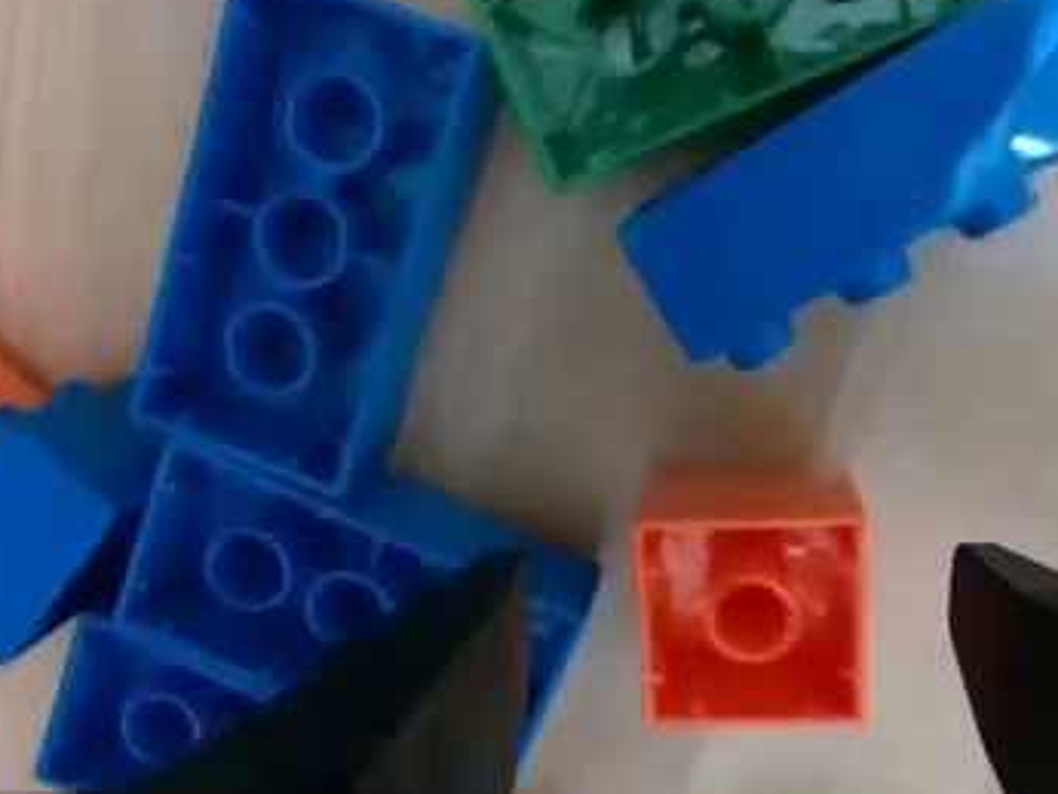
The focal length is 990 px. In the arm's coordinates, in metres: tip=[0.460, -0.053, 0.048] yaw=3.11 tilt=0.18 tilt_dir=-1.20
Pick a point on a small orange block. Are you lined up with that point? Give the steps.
Small orange block: pixel (752, 602)
Spot straight below the gripper: (741, 506)
Error right in the picture ~ 0.002 m
Error up in the picture ~ -0.014 m
Picture right, in the arm's axes = (cos(yaw), sin(yaw)) = (cos(3.11), sin(3.11)) = (-1.000, 0.032)
Picture up, in the arm's axes = (-sin(yaw), cos(yaw)) = (-0.032, -1.000)
Move = error right * picture right + error up * picture up = 0.002 * (-1.000, 0.032) + (-0.014) * (-0.032, -1.000) = (-0.002, 0.014) m
Goal = tip + move = (0.460, -0.053) + (-0.002, 0.014) = (0.458, -0.039) m
Length of the move = sqrt((-0.002)**2 + 0.014**2) = 0.014 m
Lined up (within 0.02 m)? 0.014 < 0.02, so yes
